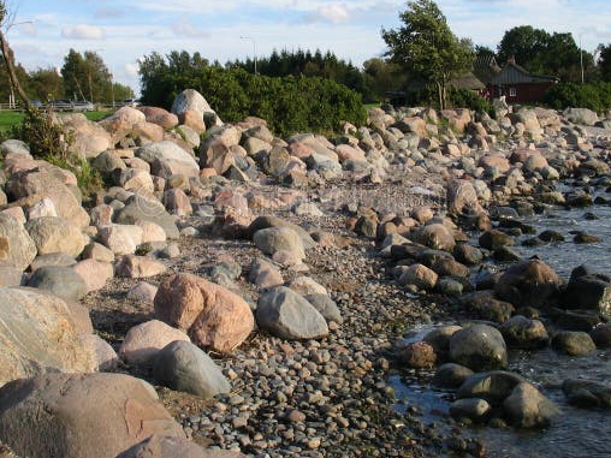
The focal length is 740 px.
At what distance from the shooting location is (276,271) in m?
11.4

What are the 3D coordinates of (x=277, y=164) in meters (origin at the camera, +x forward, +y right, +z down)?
(21.30, -0.81, -1.87)

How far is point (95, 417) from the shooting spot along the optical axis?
5.56 m

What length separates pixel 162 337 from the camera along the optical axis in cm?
815

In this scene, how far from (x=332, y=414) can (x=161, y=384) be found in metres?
1.73

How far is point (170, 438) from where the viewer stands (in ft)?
15.9

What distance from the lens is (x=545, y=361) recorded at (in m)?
9.28

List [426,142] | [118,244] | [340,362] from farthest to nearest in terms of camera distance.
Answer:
[426,142]
[118,244]
[340,362]

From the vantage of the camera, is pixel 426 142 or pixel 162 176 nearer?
pixel 162 176

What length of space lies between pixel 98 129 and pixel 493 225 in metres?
10.4

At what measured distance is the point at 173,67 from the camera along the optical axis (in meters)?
39.5

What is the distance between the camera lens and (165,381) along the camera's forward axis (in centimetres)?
756

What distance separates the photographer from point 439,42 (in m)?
38.3

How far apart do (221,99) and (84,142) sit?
25.3 ft

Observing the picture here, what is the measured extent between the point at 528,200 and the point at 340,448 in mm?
15555

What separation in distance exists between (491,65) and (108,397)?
70307mm

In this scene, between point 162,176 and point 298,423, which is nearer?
point 298,423

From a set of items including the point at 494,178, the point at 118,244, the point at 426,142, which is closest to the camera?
the point at 118,244

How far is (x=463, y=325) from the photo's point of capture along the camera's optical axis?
10366 mm

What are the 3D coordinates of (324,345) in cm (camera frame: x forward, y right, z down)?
(934, 23, 144)

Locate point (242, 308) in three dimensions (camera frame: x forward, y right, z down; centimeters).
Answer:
(884, -74, 93)

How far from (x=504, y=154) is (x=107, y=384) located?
24965 millimetres

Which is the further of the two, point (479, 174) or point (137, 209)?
point (479, 174)
